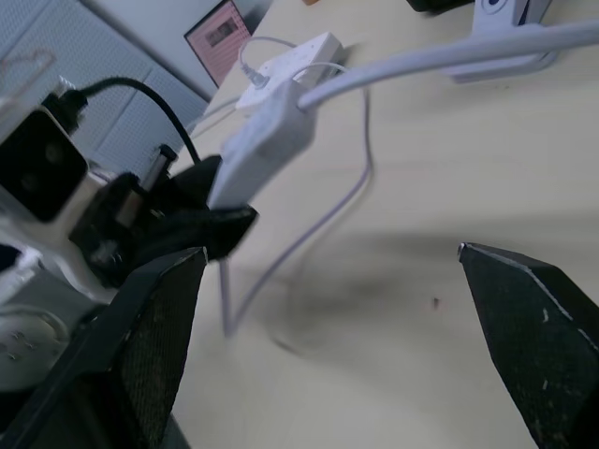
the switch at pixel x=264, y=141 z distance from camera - 12 cm
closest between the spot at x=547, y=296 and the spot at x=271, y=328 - the spot at x=547, y=296
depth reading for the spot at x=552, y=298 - 7 cm
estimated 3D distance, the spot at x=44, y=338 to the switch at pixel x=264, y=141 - 21 cm
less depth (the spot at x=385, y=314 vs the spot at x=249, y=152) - the spot at x=249, y=152
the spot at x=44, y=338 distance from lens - 23 cm
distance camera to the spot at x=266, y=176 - 13 cm
